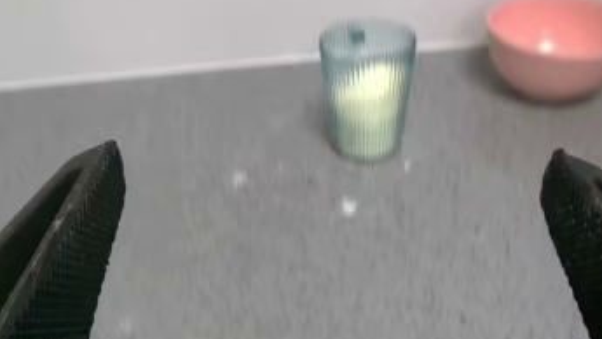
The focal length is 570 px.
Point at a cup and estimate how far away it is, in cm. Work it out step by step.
Pixel: (365, 88)
Edge pixels: (368, 20), (368, 161)
Span in pixels = 161 - 20 = 141 px
Real span: about 12.9 cm
Depth = focal length * real span / span in pixels = 570 * 12.9 / 141 = 52.1 cm
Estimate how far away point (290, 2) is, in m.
0.661
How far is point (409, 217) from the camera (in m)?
0.474
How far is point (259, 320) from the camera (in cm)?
40.8
